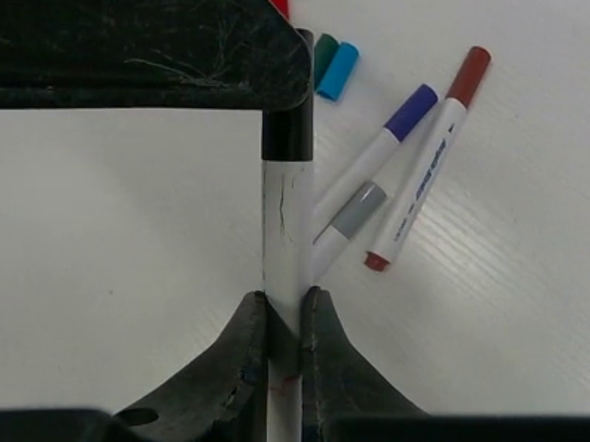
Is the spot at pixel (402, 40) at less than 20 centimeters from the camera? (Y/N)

N

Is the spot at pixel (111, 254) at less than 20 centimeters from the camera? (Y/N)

N

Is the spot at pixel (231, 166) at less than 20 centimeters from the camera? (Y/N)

N

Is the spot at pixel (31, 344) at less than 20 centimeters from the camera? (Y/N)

N

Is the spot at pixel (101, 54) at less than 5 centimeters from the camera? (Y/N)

N

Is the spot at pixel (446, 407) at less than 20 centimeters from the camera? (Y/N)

N

